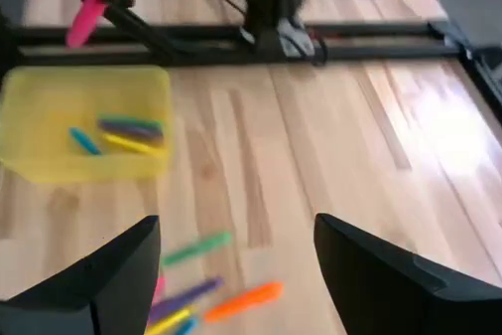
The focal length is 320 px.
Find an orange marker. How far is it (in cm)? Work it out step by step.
Pixel: (267, 292)
Opposite edges: (205, 317), (282, 286)
Apparent size = sqrt((282 - 205)**2 + (317 - 286)**2) = 83 px
Physical size ~ 9.1 cm
Depth = focal length * physical size / apparent size = 320 * 9.1 / 83 = 35.1 cm
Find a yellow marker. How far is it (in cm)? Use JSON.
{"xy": [183, 313], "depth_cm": 33.2}
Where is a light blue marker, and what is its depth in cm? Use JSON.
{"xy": [179, 334], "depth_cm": 32.3}
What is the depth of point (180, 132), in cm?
43.7
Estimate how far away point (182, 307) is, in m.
0.34
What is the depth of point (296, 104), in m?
0.48
